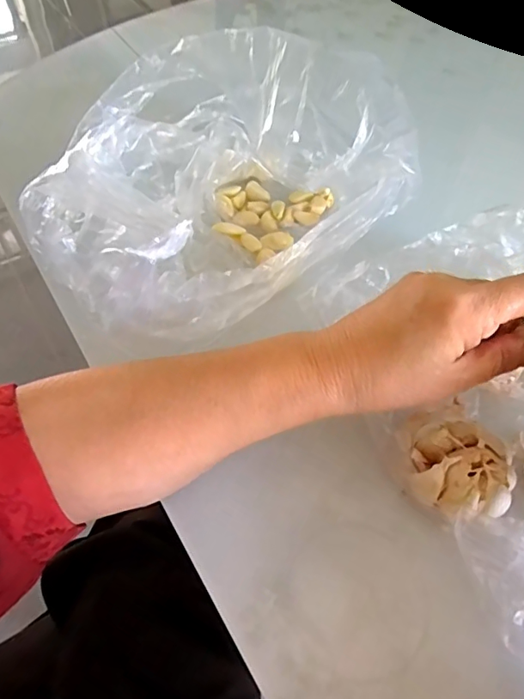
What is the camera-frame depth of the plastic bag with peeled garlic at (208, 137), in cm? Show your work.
Opposite edges: (58, 281), (380, 63)
Real size across the line of sight ≈ 28.3 cm
Size in the image = sqrt((380 - 58)^2 + (281 - 63)^2) = 389 px
Focal length ≈ 490 px
Distance = focal length * real size / size in the image = 490 * 28.3 / 389 = 35.6 cm
